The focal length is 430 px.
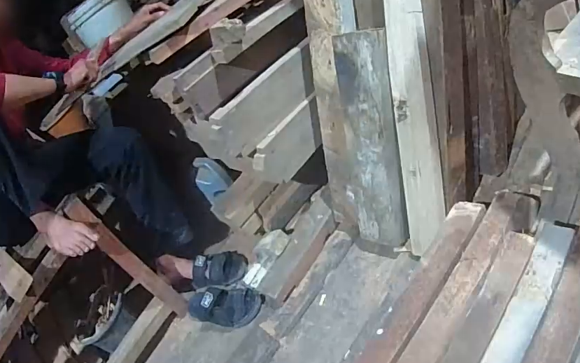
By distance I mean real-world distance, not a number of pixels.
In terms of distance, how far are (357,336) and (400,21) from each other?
0.711 metres

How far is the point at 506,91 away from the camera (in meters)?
0.953

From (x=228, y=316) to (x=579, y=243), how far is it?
893 millimetres

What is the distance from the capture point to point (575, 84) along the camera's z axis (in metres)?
0.645

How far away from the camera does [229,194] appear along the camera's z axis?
4.131 ft

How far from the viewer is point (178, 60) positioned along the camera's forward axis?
131.6 centimetres

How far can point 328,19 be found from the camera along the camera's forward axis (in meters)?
0.972

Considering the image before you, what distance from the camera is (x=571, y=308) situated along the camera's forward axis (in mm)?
596

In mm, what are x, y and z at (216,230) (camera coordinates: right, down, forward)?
(-245, 160, 1407)

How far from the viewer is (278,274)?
3.861 ft

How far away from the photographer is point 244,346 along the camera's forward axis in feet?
3.561

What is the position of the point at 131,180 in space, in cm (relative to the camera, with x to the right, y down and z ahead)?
(-46.3, -0.1, 119.1)

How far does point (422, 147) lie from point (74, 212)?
89.5 cm

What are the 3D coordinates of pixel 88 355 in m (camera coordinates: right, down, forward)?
(-0.760, 0.609, 1.348)

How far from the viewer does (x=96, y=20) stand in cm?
158.0
